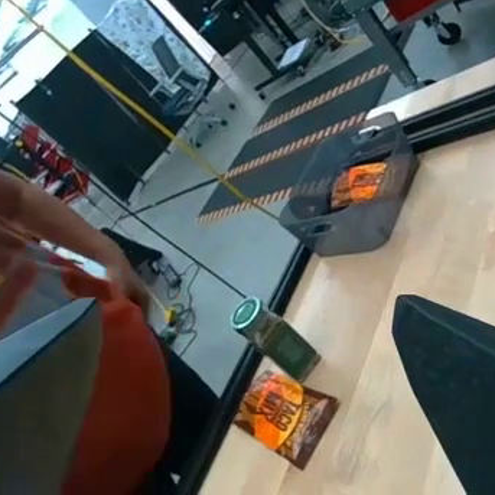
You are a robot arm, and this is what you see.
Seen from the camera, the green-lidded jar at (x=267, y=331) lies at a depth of 513 mm.
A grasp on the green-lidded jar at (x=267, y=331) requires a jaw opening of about 41 mm.
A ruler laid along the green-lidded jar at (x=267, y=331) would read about 113 mm.
